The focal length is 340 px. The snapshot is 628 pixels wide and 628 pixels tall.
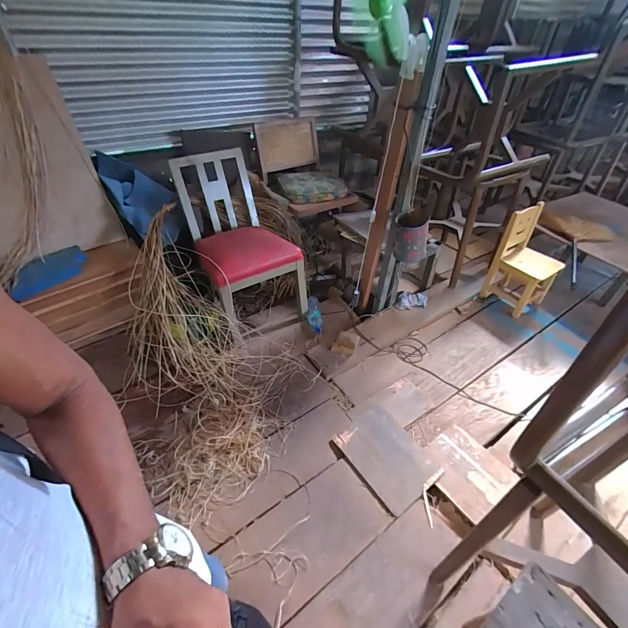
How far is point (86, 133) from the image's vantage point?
2.01 metres

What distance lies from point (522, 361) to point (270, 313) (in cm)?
142.6

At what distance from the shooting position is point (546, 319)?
2.07 meters

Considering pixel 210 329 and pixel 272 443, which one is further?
pixel 210 329

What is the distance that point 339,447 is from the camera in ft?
4.65

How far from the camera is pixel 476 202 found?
192.9cm

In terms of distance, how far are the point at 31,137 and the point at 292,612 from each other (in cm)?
242.6

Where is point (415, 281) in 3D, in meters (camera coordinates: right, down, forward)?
(0.685, -0.222, 2.290)

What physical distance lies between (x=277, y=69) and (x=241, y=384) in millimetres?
2070

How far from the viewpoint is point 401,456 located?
138.3cm

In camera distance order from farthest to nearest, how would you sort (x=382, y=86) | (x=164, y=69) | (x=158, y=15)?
(x=382, y=86)
(x=164, y=69)
(x=158, y=15)

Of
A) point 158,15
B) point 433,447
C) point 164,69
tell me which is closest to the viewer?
point 433,447

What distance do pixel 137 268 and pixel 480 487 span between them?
6.389 ft

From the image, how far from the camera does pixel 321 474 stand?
1344 millimetres

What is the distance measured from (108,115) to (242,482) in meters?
2.15

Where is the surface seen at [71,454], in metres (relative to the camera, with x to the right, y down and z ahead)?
(-0.248, 0.144, 0.345)

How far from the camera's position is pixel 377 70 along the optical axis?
224.9cm

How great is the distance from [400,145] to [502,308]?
47.00 inches

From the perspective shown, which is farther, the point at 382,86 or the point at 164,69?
the point at 382,86

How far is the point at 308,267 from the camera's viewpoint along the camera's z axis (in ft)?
7.82

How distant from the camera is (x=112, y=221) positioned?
78.74 inches

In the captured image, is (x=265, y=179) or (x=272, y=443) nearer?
(x=272, y=443)

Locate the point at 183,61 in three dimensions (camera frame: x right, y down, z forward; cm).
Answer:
(-71.0, -137.1, 183.4)
